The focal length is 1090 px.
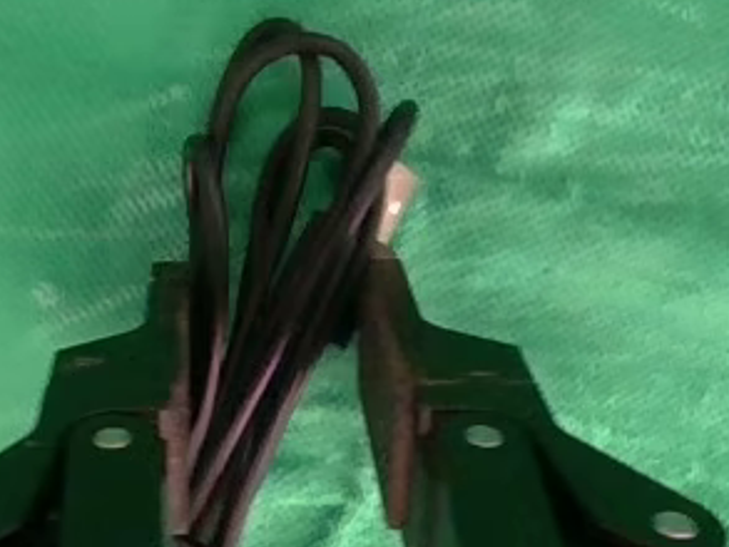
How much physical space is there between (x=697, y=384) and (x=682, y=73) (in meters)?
0.051

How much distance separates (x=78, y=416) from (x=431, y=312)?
7.8 cm

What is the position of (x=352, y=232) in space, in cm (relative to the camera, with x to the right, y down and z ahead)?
(-0.2, -0.6, 16.1)

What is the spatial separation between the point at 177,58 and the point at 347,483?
0.244ft

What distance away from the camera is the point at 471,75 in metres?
0.167

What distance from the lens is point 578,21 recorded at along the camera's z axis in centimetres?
16.8

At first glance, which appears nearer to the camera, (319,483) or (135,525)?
(135,525)

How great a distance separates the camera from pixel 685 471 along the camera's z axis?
19.1 cm

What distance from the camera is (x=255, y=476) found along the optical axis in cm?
15.9

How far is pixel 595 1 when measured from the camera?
16.7 centimetres

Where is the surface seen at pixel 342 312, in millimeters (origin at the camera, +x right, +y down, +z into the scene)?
(-4, 6, 163)

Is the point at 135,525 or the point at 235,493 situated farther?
the point at 235,493

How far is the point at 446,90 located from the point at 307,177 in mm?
25

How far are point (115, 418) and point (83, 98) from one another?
2.60 inches

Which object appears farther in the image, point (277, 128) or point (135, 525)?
point (277, 128)

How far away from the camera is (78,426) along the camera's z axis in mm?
107

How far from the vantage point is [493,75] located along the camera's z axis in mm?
167

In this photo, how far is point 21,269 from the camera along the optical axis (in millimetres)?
162

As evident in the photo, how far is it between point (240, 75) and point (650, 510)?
0.281 feet

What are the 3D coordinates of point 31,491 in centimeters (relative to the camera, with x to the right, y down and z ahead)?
(-3.1, 2.0, 9.8)

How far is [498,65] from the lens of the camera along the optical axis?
0.548 ft
